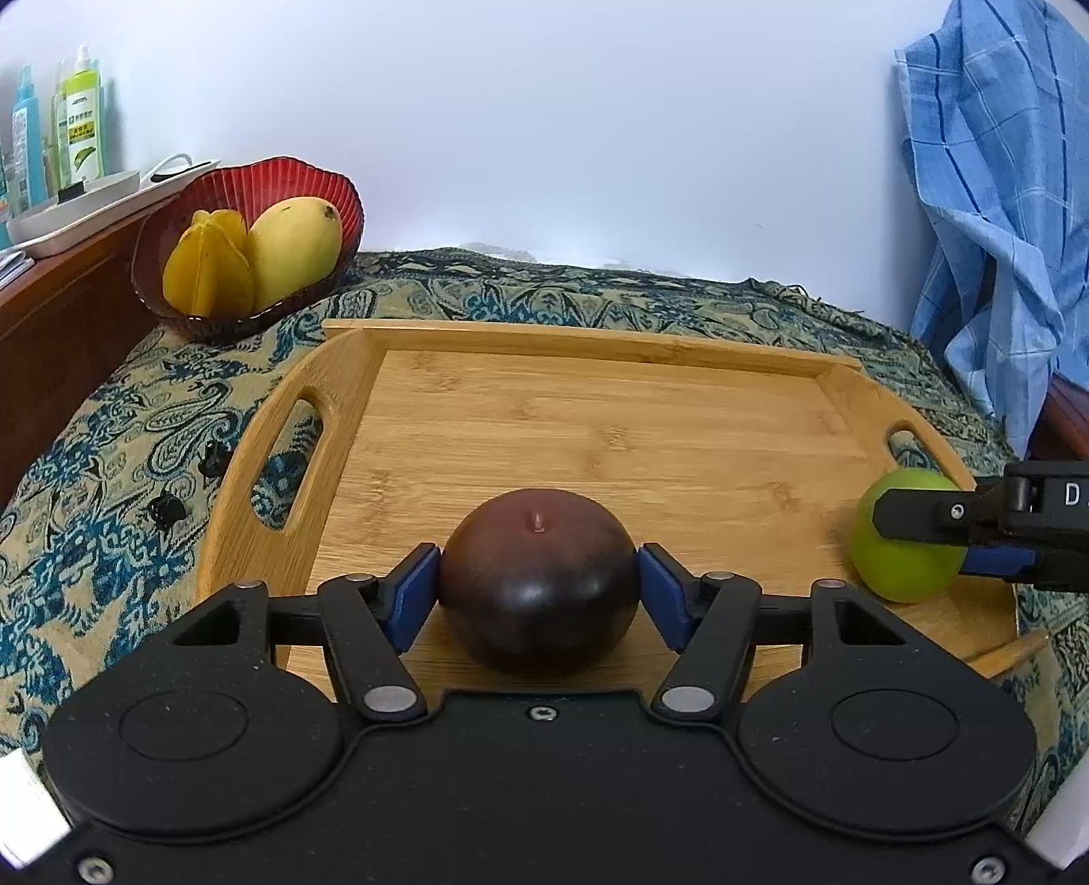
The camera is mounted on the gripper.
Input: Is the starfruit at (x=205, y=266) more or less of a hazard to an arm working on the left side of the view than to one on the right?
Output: more
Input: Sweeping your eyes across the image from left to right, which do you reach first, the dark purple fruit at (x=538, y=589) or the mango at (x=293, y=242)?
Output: the mango
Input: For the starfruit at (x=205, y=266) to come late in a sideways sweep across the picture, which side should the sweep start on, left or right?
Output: right
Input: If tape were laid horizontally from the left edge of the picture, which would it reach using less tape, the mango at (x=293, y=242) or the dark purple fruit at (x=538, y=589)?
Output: the mango
